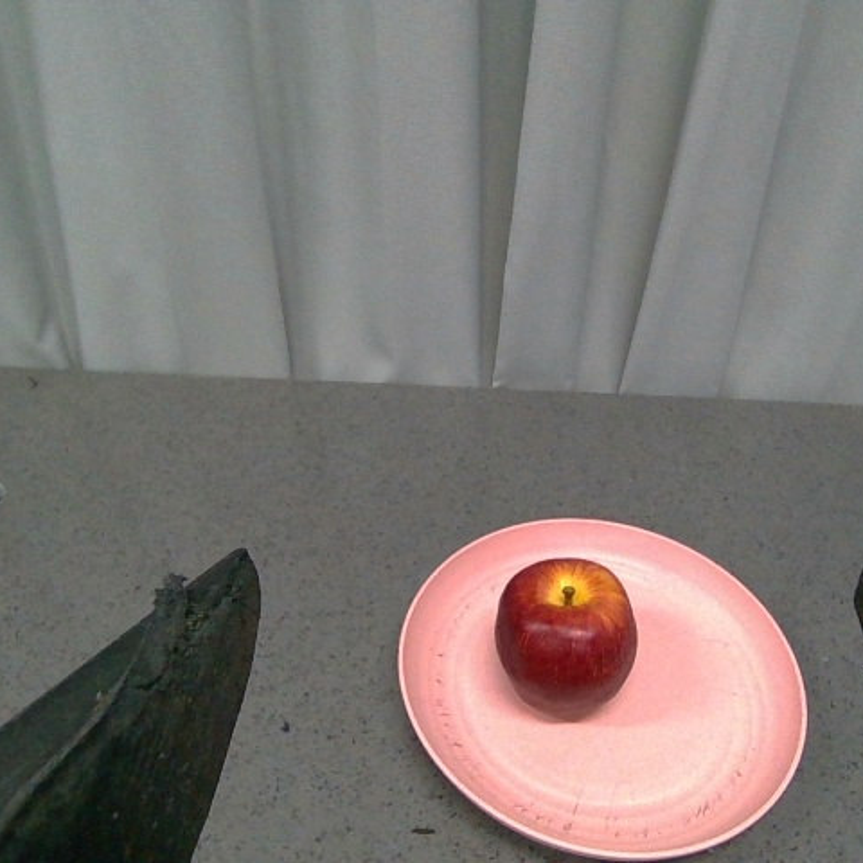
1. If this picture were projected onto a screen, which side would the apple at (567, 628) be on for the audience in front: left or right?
right
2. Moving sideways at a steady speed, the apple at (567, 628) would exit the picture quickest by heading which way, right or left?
right
